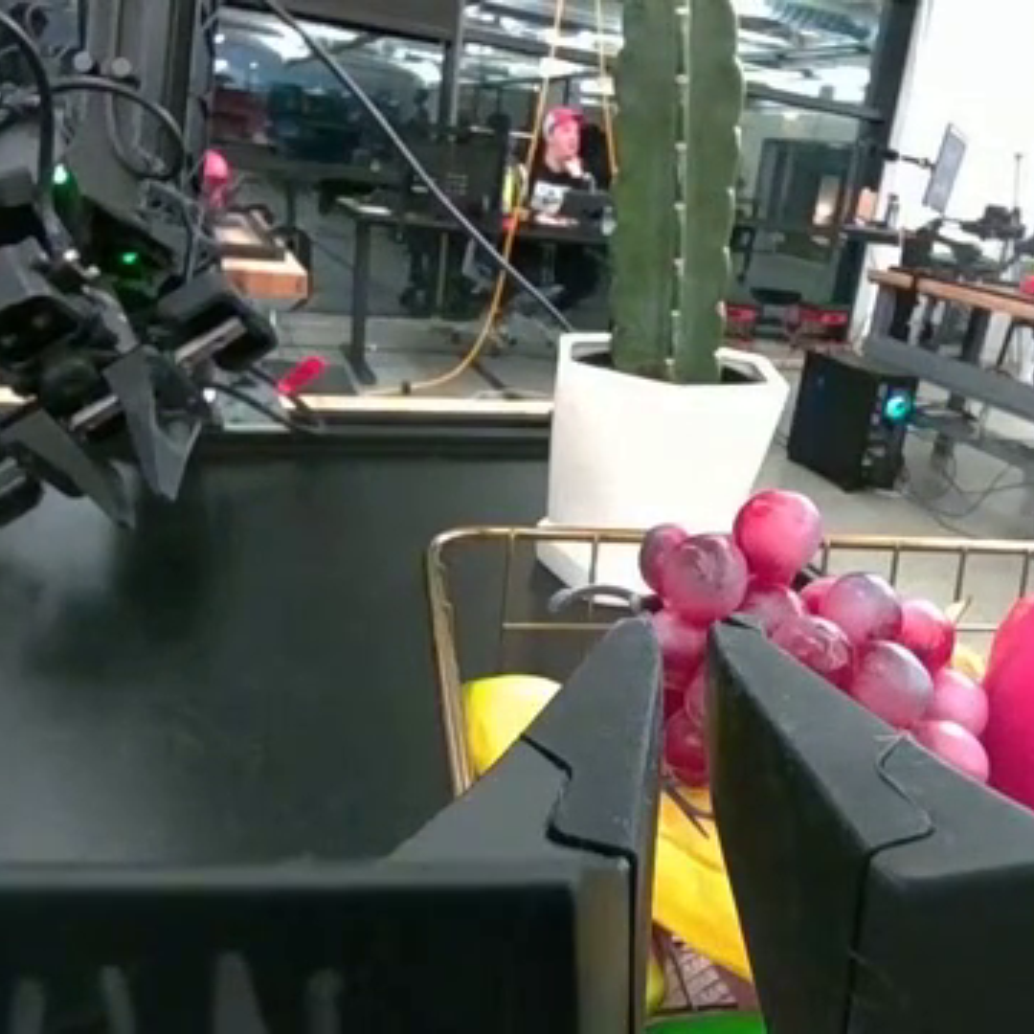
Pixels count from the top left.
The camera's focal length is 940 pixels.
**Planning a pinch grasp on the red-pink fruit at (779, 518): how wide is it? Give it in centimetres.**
1.9

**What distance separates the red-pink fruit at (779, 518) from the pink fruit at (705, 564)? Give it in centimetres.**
1.9

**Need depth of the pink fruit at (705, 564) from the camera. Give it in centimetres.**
19.0

